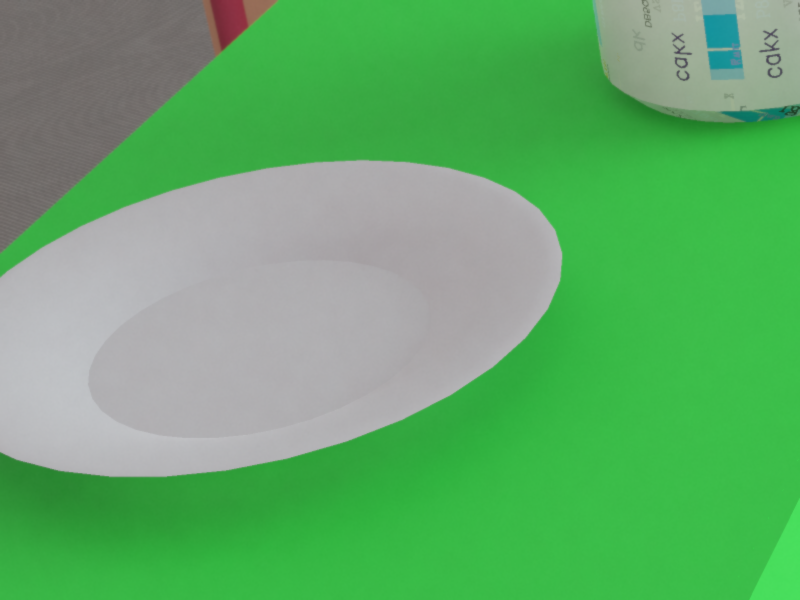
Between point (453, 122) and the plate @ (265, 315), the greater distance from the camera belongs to point (453, 122).
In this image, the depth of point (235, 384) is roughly 54.7 cm.
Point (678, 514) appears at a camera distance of 47.8 cm.
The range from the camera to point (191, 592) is 48.5 cm.
